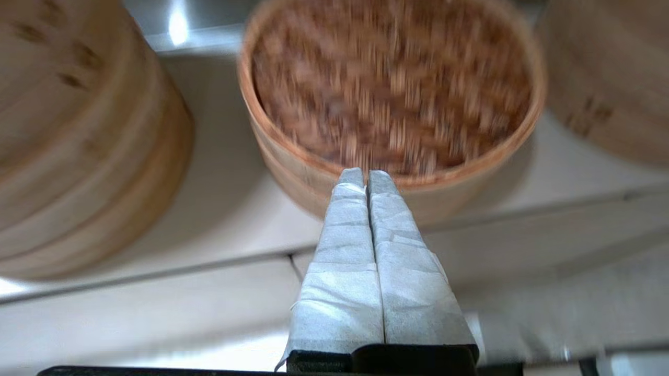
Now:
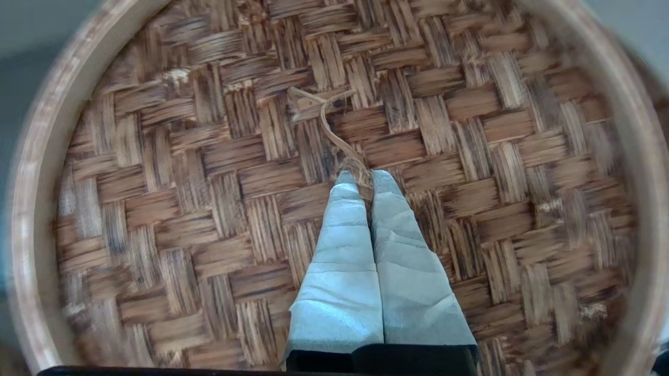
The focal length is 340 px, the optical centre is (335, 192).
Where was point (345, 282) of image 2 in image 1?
moved
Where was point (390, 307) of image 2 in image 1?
moved
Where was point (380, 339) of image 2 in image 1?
on the gripper
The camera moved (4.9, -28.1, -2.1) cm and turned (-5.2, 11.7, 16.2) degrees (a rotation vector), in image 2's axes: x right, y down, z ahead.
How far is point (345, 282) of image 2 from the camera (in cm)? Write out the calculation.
In image 1: it moved, so can't triangulate
Estimated depth: about 8.5 cm
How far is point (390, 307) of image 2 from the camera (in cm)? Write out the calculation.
In image 1: it moved, so can't triangulate
Estimated depth: about 8.1 cm
